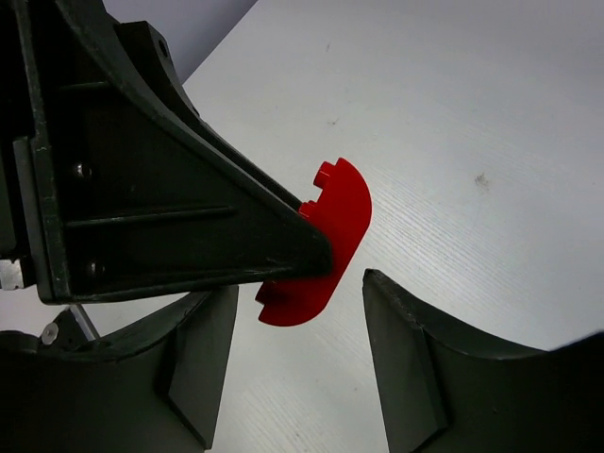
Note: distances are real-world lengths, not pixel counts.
Between point (119, 184) and point (92, 26), the distance is four centimetres.
Point (92, 26) sits ten centimetres from the camera.
The camera sees point (336, 303) at a depth of thirty-nine centimetres.
